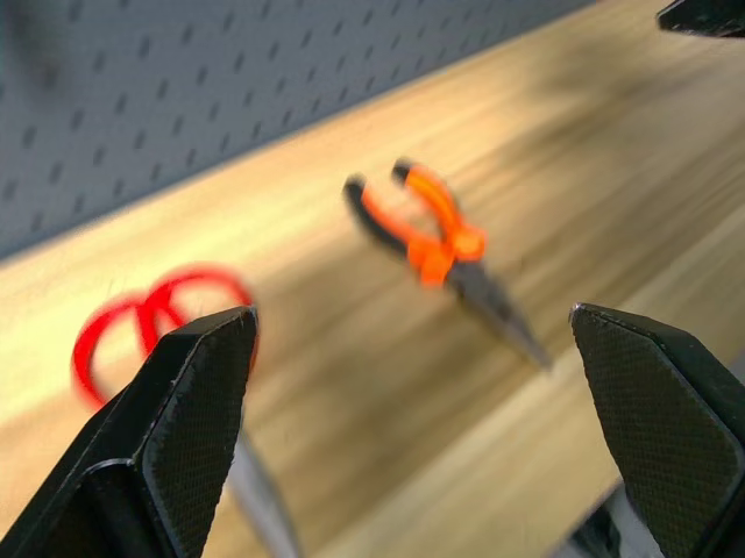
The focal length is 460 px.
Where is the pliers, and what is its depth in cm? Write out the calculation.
Pixel: (448, 260)
Opposite edges: (435, 286), (484, 235)
Span in pixels = sqrt((484 - 435)^2 + (286 - 235)^2) = 71 px
True span: about 4.0 cm
Distance from the camera = focal length * true span / span in pixels = 460 * 4.0 / 71 = 25.9 cm
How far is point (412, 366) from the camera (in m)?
0.238
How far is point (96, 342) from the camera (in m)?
0.244
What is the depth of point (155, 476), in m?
0.060
